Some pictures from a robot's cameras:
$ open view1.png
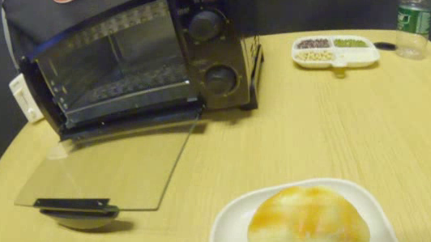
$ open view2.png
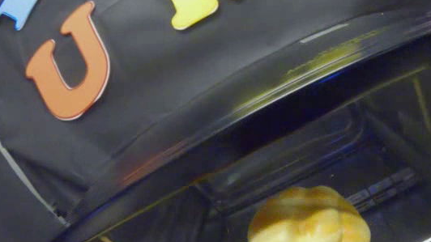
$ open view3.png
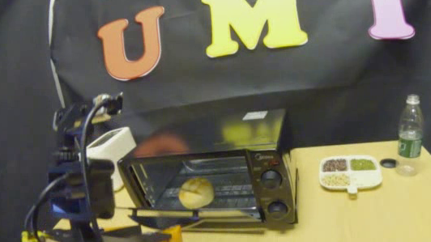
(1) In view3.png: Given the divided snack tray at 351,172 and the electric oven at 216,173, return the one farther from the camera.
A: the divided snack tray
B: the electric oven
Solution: B
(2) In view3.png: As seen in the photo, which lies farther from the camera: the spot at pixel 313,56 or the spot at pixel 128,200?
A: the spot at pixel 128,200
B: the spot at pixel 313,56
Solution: B
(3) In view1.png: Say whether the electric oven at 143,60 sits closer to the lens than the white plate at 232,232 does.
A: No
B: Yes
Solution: A
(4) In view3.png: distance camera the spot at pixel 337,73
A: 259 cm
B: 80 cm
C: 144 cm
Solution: B
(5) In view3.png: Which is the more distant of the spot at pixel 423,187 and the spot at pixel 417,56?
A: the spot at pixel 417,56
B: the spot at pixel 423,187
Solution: A
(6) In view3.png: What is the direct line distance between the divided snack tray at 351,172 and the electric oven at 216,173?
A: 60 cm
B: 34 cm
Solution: B
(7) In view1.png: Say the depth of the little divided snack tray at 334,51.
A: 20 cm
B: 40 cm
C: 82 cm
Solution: B
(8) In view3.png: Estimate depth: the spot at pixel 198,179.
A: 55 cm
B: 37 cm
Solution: A
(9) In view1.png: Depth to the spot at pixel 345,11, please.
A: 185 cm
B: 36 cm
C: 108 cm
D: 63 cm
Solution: D
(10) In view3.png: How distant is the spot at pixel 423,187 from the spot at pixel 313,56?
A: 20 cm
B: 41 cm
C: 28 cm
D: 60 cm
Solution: D
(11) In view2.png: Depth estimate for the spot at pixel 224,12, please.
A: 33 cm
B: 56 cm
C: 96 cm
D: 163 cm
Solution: B
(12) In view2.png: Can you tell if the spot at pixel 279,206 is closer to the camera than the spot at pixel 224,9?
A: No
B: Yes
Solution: B
